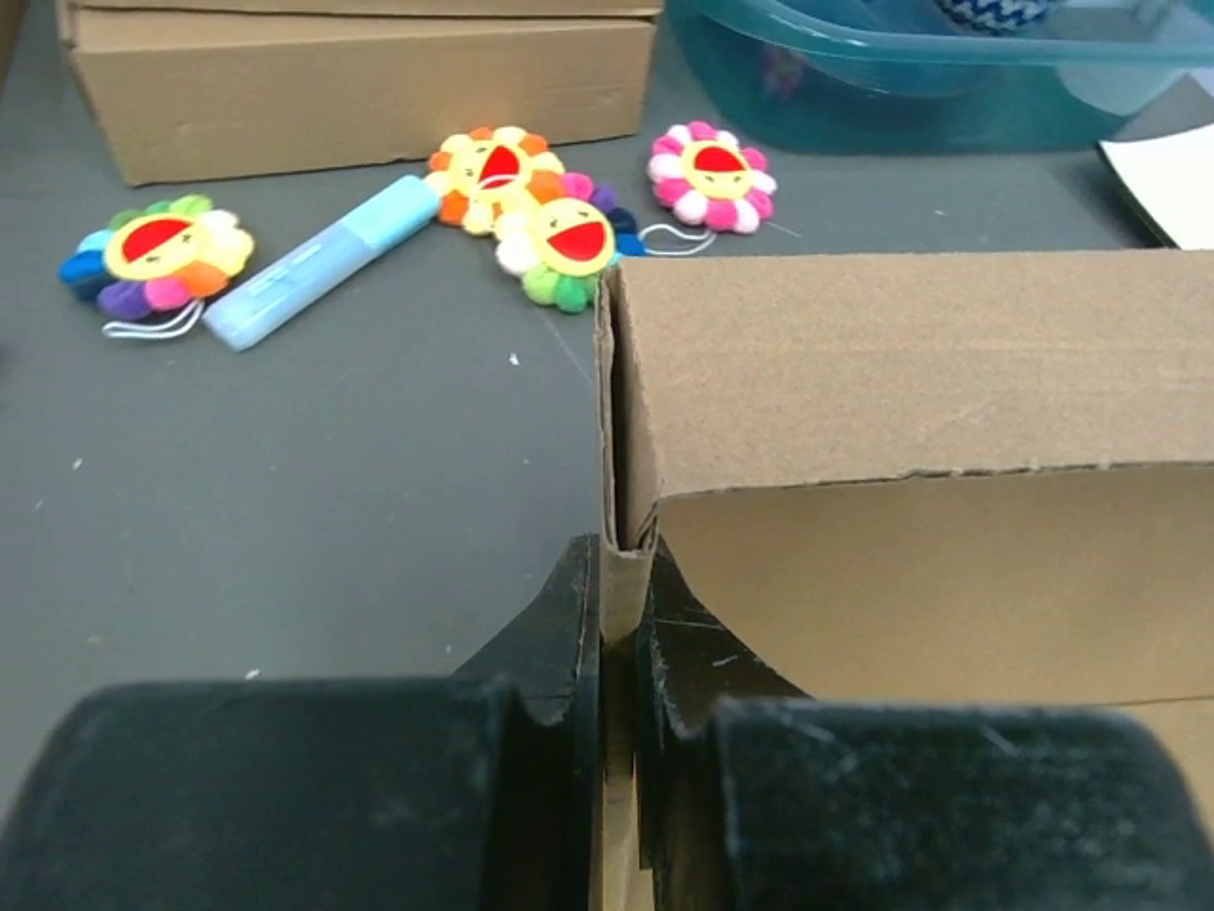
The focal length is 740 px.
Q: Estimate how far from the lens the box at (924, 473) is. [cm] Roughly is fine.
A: 10 centimeters
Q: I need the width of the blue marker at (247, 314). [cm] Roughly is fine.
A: 2 centimeters
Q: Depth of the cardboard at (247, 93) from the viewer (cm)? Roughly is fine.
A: 32 centimeters
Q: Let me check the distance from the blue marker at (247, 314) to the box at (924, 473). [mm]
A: 284 millimeters
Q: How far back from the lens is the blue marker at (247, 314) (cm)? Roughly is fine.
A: 30 centimeters
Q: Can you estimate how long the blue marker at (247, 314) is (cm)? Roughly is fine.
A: 12 centimeters
